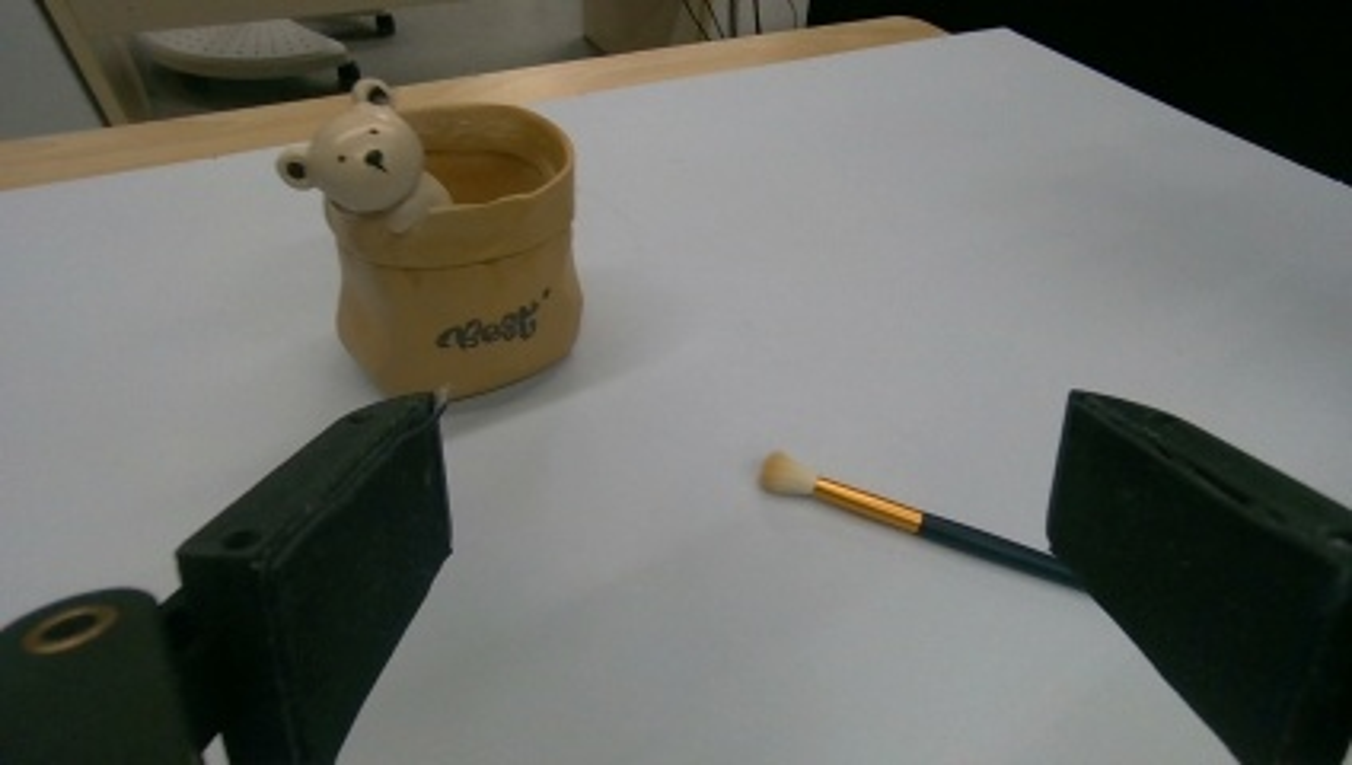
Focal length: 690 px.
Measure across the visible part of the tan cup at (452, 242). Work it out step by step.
Real size: about 9.9 cm
Edges: (444, 110), (463, 396)
Size in pixels = sqrt((463 - 444)^2 + (396 - 110)^2) = 287 px
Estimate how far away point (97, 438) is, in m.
0.222
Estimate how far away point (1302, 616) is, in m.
0.061
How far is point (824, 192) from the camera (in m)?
0.371
